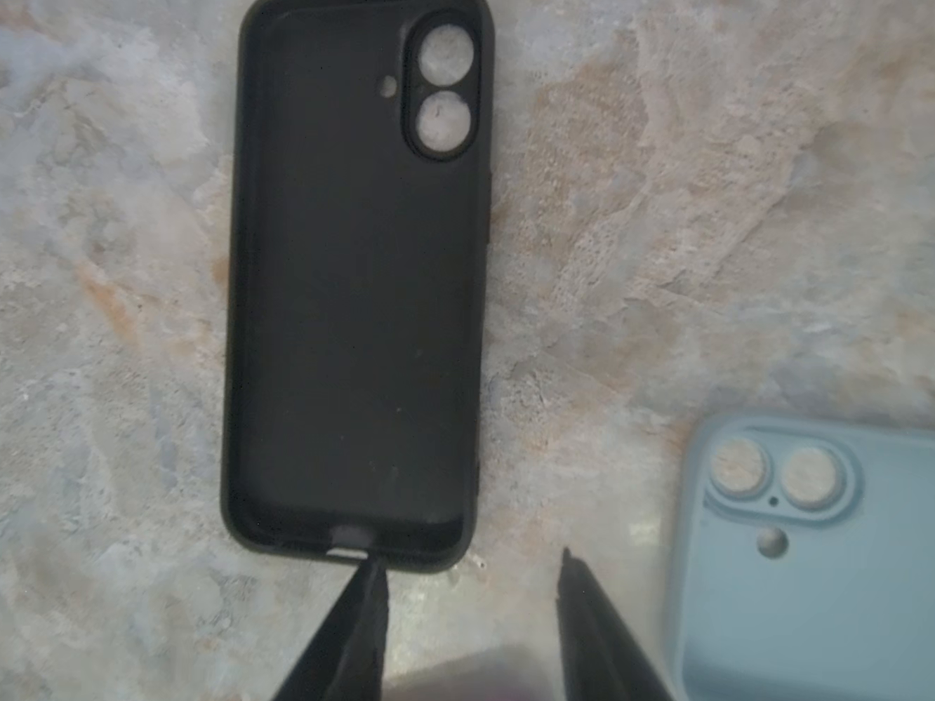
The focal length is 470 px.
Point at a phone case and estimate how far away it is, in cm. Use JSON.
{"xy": [360, 215], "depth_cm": 13.4}
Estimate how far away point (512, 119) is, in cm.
13.5
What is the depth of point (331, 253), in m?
0.135
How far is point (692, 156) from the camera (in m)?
0.129
